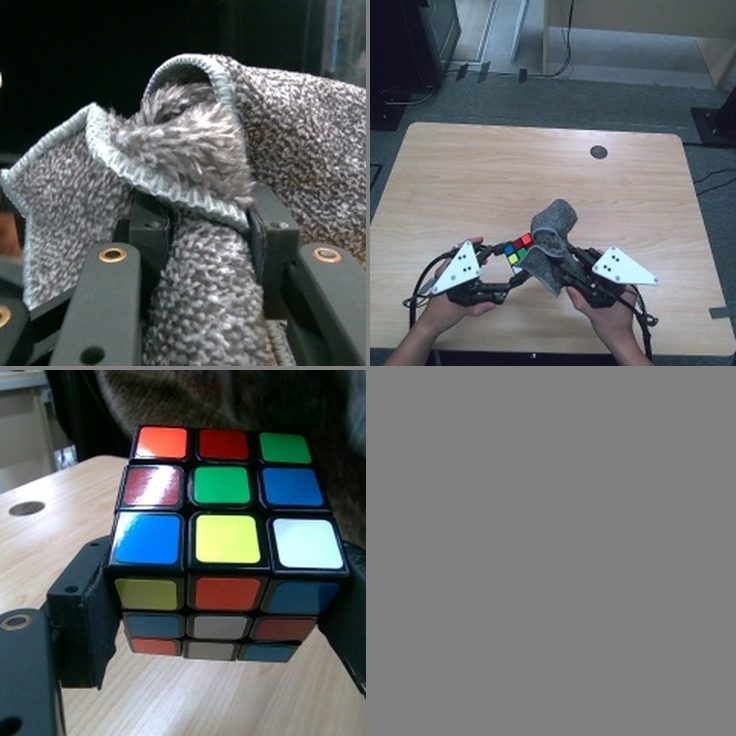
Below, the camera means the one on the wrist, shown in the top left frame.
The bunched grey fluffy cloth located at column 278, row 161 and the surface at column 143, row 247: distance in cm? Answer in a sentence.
It comes to 4.9 centimeters.
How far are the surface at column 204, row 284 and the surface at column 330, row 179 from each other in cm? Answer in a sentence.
The distance is about 5.8 centimeters.
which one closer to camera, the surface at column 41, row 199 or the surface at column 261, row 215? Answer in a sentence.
That would be the surface at column 261, row 215.
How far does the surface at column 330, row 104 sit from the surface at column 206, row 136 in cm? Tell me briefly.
Around 5.1 centimeters, point to point.
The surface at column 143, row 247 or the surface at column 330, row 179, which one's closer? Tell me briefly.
The surface at column 143, row 247, it seems.
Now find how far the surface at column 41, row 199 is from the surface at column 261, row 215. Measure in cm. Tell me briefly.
7.5 centimeters or so.
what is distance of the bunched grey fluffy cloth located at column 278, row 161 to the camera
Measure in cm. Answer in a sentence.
I'd say 10.0 centimeters.
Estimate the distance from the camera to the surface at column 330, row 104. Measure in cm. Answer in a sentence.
It's about 10.9 centimeters away.
